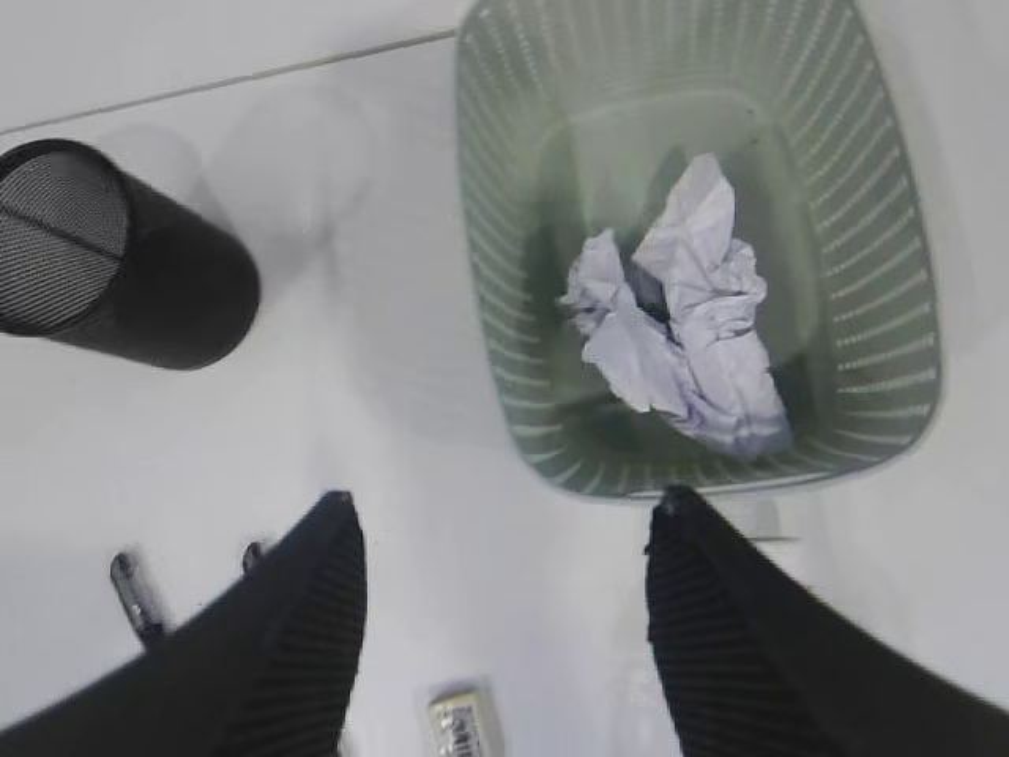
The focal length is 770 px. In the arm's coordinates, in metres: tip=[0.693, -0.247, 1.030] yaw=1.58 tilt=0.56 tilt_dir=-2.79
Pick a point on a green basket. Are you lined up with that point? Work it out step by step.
Green basket: pixel (513, 363)
Where the gripper would land: (593, 455)
Gap right in the picture: about -0.029 m
Gap up in the picture: about 0.038 m
Picture right, in the arm's axes = (cos(yaw), sin(yaw)) = (cos(1.58), sin(1.58)) = (-0.009, 1.000)
Picture up, in the arm's axes = (-sin(yaw), cos(yaw)) = (-1.000, -0.009)
Move = gap right * picture right + gap up * picture up = -0.029 * (-0.009, 1.000) + 0.038 * (-1.000, -0.009) = (-0.038, -0.029) m
Target = tip + move = (0.693, -0.247) + (-0.038, -0.029) = (0.655, -0.276) m
Distance to move = sqrt((-0.038)^2 + (-0.029)^2) = 0.048 m
Lined up (within 0.02 m)? 0.048 >= 0.02, so no
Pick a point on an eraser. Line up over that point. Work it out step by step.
Eraser: pixel (465, 724)
Where the gripper would land: (593, 455)
Gap right in the picture: about -0.057 m
Gap up in the picture: about -0.114 m
Picture right, in the arm's axes = (cos(yaw), sin(yaw)) = (cos(1.58), sin(1.58)) = (-0.009, 1.000)
Picture up, in the arm's axes = (-sin(yaw), cos(yaw)) = (-1.000, -0.009)
Move = gap right * picture right + gap up * picture up = -0.057 * (-0.009, 1.000) + (-0.114) * (-1.000, -0.009) = (0.115, -0.056) m
Target = tip + move = (0.693, -0.247) + (0.115, -0.056) = (0.808, -0.303) m
Distance to move = sqrt(0.115^2 + (-0.056)^2) = 0.128 m
Lined up before moving (within 0.02 m)? 0.128 >= 0.02, so no
